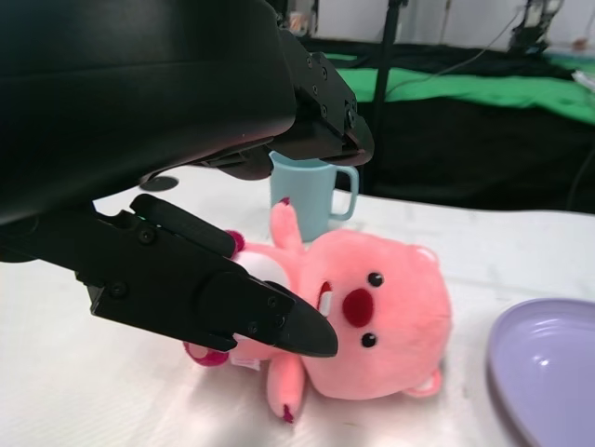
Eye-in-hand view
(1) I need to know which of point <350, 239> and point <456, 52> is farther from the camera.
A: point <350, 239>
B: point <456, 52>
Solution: B: point <456, 52>
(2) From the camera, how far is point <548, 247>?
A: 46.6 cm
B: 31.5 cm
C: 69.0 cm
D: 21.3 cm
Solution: A: 46.6 cm
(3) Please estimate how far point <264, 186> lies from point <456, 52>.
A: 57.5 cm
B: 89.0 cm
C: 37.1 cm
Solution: B: 89.0 cm
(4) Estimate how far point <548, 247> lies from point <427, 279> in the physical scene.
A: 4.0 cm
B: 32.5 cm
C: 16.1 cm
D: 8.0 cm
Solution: B: 32.5 cm
